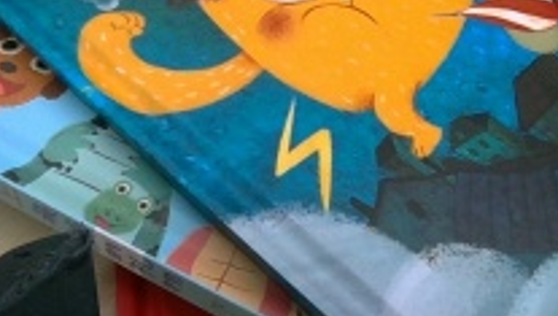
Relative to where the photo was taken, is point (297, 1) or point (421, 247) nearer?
point (421, 247)

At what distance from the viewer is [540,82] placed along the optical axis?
0.499 feet

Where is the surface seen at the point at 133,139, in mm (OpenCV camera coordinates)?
(-30, -4, 127)

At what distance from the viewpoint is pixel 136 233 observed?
0.118m

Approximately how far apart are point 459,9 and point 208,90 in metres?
0.080

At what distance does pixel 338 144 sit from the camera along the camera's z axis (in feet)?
0.407

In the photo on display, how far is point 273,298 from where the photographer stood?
113 millimetres

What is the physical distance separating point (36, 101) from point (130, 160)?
0.026 metres

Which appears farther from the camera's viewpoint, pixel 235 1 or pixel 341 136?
pixel 235 1

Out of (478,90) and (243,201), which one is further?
(478,90)

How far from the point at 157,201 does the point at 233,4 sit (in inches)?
2.22

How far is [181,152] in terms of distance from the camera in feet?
0.414

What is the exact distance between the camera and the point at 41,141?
0.422ft

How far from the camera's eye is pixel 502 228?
0.123 meters

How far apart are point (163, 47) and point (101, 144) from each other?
26mm

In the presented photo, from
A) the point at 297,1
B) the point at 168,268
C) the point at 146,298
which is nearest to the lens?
the point at 168,268

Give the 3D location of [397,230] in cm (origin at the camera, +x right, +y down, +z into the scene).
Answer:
(2.5, 1.5, 12.1)

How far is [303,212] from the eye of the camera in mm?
121

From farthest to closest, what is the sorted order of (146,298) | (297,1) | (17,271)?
1. (297,1)
2. (146,298)
3. (17,271)

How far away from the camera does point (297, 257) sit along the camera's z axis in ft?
0.376

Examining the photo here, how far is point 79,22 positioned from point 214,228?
2.22 inches

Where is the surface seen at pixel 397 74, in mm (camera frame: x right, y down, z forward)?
(29, -20, 143)

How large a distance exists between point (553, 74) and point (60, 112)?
0.406 feet
